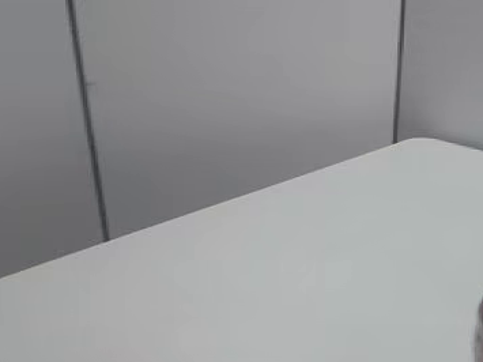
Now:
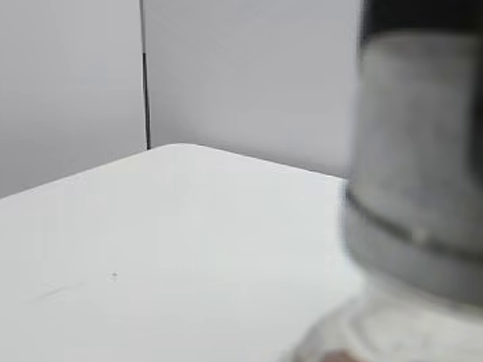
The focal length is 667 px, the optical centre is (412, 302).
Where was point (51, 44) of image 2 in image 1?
[333, 58]
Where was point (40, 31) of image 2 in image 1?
[326, 48]
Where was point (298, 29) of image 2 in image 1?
out of view
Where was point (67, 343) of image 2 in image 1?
[347, 279]
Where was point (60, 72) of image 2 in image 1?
[337, 80]
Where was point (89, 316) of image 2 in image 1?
[360, 263]
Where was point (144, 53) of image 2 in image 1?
[399, 63]
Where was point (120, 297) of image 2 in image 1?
[380, 252]
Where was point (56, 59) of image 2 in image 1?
[335, 70]
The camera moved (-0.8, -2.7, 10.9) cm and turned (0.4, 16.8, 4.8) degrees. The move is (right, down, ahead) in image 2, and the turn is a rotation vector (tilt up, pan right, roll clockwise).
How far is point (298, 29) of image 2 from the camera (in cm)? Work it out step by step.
Same point in image 1: out of view, so can't triangulate
Depth by eye: about 64.7 cm
